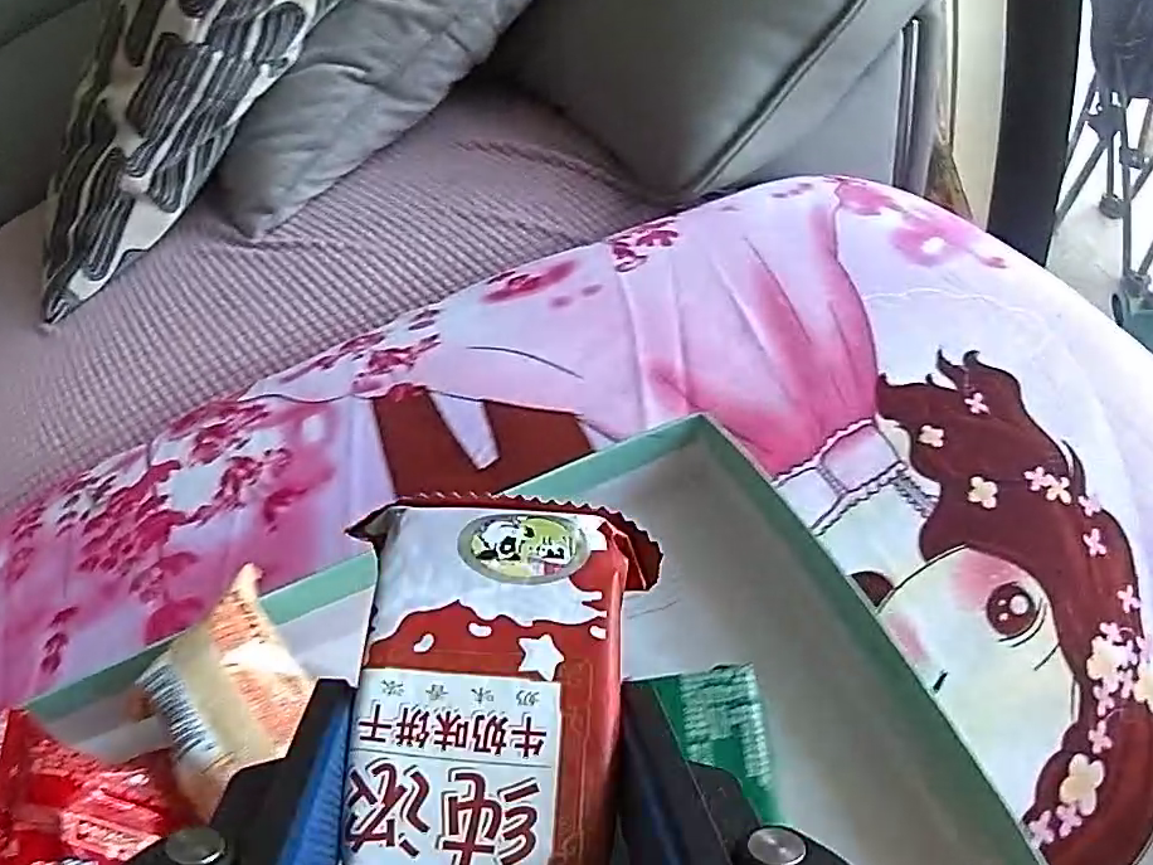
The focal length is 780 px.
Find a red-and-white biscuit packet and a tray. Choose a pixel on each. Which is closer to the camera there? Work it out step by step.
Red-and-white biscuit packet: pixel (477, 810), depth ≈ 9.9 cm
Tray: pixel (876, 776), depth ≈ 19.1 cm
Depths: 9.9 < 19.1
Closer to the camera: red-and-white biscuit packet
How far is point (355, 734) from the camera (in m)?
0.105
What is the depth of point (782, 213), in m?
0.371
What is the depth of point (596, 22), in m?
0.431
